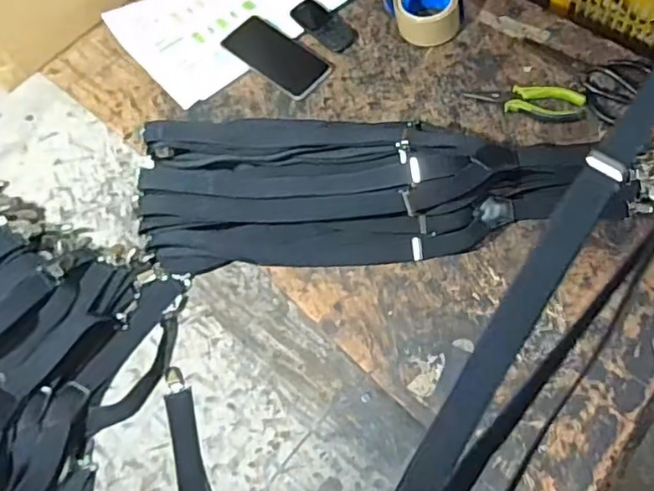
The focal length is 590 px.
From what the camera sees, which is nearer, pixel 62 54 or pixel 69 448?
pixel 69 448

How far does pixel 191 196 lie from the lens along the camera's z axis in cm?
73.3

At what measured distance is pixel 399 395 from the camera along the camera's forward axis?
0.659 metres

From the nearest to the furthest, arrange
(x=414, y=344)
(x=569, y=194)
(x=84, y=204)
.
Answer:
(x=569, y=194), (x=414, y=344), (x=84, y=204)

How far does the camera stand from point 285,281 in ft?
2.443

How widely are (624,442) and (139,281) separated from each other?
0.584 meters

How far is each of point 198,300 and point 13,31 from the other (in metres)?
0.464

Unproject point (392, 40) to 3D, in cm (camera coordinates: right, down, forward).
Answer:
(10.0, -30.8, 85.9)

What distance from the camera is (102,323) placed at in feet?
2.458

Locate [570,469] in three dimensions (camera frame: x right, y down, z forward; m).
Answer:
(0.251, 0.230, 0.582)

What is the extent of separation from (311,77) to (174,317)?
37.9 cm

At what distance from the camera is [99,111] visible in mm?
914

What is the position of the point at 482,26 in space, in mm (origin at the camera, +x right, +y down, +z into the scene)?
(231, -326, 823)

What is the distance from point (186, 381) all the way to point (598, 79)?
643 mm

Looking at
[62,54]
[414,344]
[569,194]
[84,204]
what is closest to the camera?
[569,194]

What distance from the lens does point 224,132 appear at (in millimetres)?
758

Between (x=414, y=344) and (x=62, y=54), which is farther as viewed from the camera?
(x=62, y=54)

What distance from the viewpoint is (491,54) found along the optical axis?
810 millimetres

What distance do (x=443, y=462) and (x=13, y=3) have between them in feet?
2.681

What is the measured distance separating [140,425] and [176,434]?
0.043m

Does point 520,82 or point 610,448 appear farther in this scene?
point 520,82

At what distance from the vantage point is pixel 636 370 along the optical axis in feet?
1.955

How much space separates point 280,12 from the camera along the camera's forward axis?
0.912 metres
